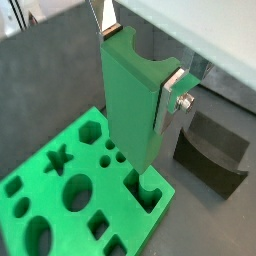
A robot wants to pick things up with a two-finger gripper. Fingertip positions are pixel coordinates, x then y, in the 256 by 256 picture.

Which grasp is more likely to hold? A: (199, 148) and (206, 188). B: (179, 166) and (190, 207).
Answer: A

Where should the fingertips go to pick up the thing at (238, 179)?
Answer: [[226, 162], [244, 203]]

